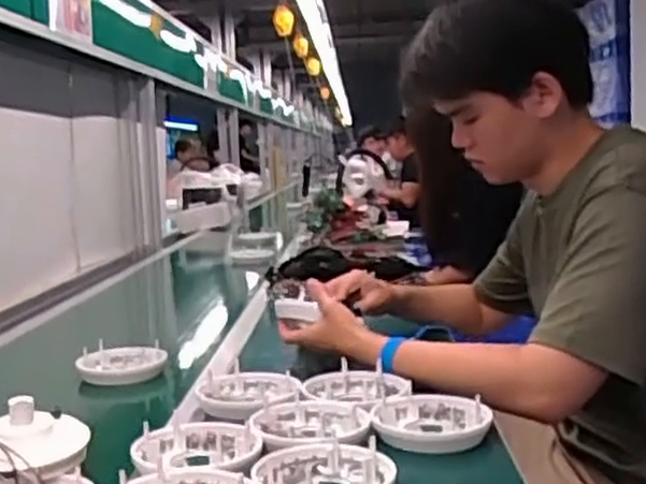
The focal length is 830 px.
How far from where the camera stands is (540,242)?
123.9 centimetres

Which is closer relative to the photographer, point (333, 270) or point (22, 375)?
point (22, 375)

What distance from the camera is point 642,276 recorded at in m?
0.970

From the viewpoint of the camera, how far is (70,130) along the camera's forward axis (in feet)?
7.024

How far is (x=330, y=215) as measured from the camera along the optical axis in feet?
9.158

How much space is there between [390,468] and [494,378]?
249 millimetres

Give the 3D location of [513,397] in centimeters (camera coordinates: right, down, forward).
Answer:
(21.9, 18.0, 97.8)

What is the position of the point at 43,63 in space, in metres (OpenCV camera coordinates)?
(-0.670, -0.428, 1.968)

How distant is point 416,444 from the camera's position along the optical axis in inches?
34.46

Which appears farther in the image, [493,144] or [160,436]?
[493,144]

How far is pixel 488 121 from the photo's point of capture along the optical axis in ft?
3.606

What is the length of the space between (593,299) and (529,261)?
1.089ft

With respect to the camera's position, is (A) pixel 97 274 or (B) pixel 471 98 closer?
(B) pixel 471 98

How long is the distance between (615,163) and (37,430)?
0.714 metres

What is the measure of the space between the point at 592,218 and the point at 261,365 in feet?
1.804

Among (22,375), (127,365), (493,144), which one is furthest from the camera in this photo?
(22,375)

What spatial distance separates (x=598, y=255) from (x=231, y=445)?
47.1 centimetres

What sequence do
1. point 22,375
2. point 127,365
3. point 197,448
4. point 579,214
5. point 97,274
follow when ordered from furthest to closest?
1. point 97,274
2. point 22,375
3. point 127,365
4. point 579,214
5. point 197,448

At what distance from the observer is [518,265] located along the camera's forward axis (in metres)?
1.378

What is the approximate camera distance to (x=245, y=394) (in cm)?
107.4

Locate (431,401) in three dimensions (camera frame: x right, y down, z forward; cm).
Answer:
(12.4, 18.3, 96.6)

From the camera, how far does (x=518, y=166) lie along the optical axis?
1.141 meters

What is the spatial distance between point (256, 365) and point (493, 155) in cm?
48.1
